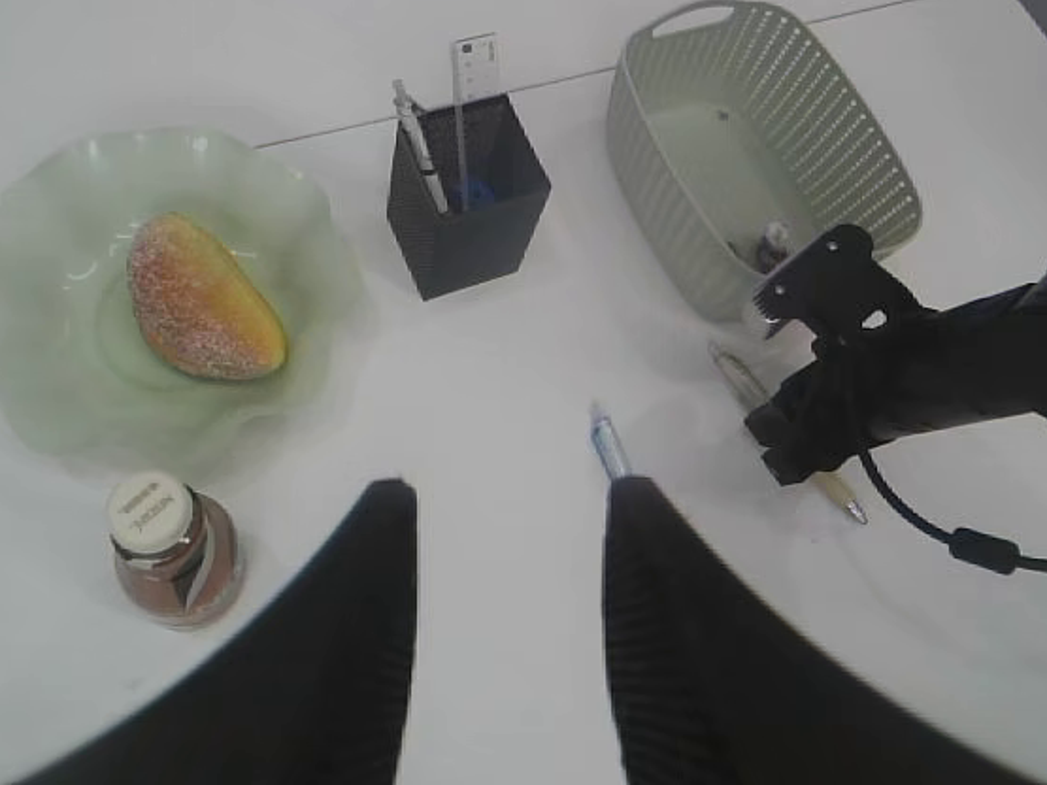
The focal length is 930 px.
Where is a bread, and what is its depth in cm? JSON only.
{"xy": [202, 314], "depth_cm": 52.7}
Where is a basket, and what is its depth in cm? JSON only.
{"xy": [740, 125], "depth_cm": 74.3}
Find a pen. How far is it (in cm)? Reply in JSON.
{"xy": [744, 384], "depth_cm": 63.7}
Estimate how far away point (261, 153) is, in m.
0.598
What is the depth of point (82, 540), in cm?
52.6
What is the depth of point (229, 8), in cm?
71.3
